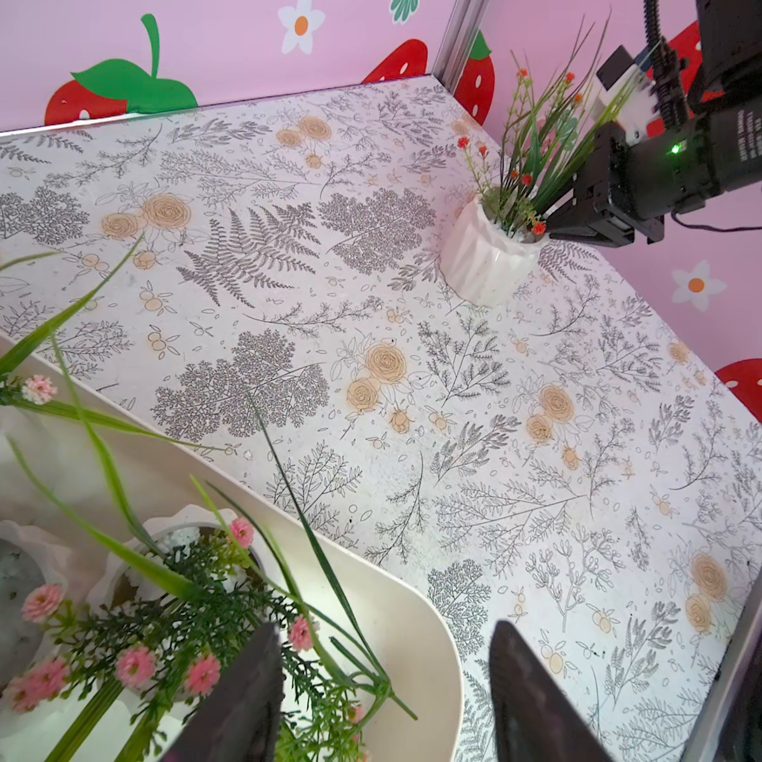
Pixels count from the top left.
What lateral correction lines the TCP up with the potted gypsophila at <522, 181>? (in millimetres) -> Just about 116 mm right.
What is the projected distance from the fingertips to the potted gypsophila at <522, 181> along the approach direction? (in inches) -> 13.9 in ahead.
